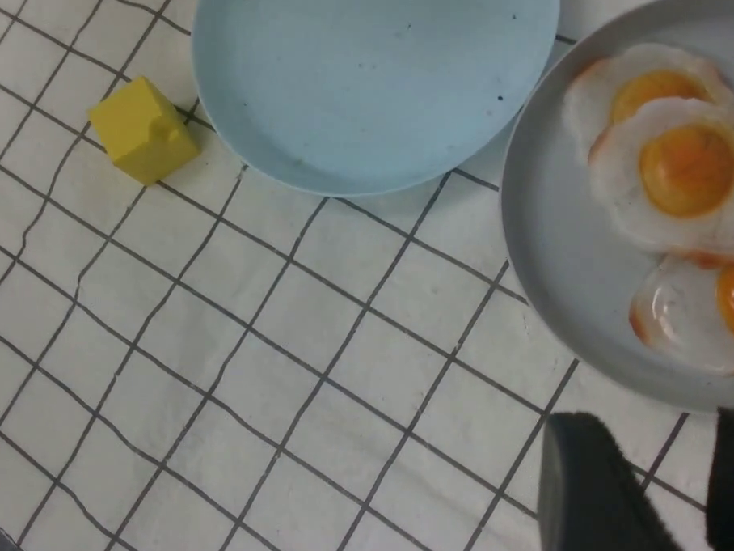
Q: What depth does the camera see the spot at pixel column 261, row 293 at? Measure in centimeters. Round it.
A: 37 cm
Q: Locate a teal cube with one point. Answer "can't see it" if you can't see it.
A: can't see it
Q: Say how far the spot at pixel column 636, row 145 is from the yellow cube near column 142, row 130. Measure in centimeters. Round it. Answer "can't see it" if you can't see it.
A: 23 cm
